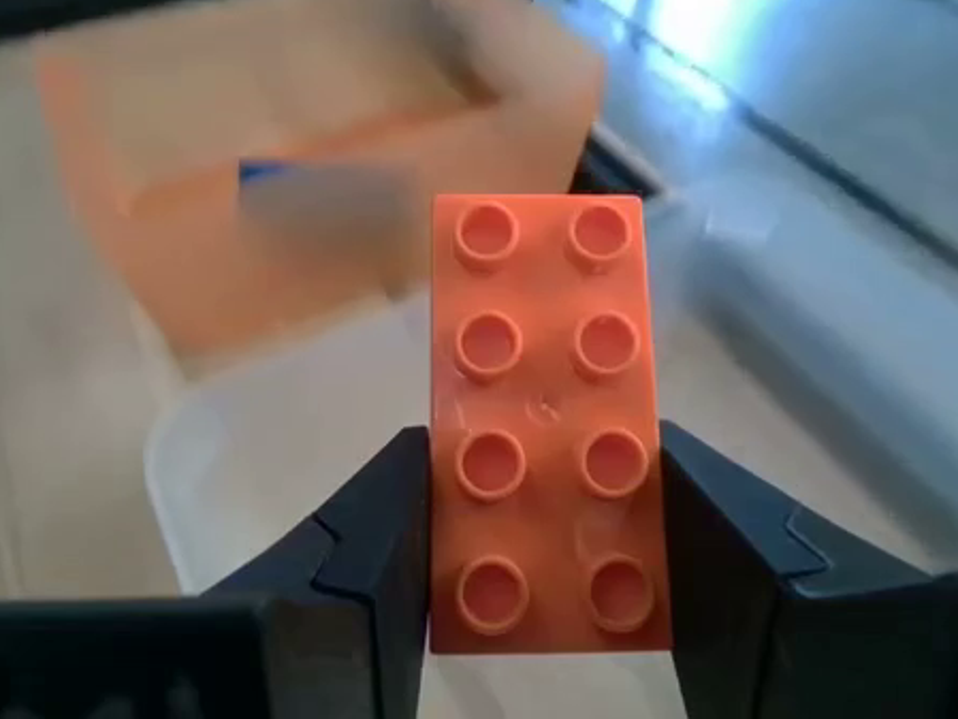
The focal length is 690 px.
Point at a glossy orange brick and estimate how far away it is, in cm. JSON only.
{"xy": [547, 485], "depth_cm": 8.9}
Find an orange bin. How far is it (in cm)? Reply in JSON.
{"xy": [385, 75], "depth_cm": 33.6}
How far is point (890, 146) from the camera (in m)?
1.836
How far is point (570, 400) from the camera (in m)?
0.092
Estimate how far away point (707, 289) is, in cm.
23.6
